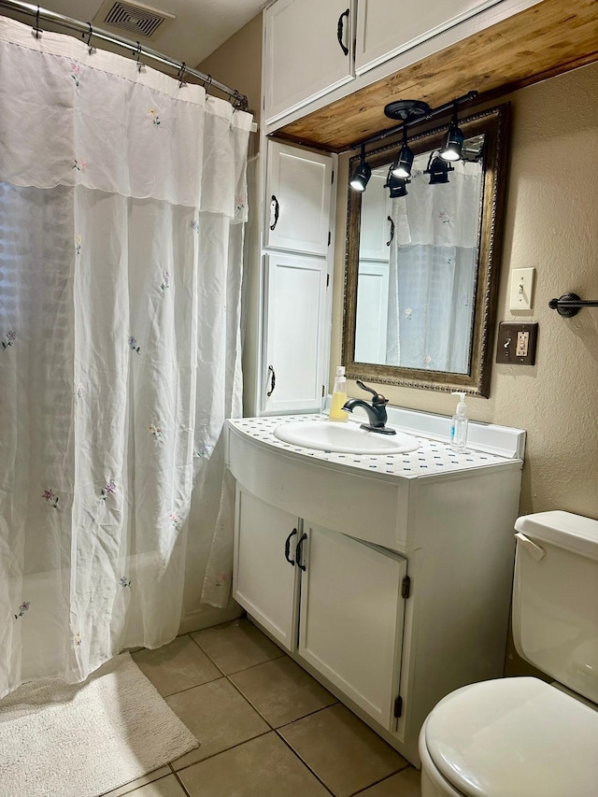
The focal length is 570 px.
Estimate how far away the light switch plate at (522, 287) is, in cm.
164.6
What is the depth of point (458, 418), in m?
1.742
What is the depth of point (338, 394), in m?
2.146
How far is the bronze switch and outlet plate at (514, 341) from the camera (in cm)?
166.7
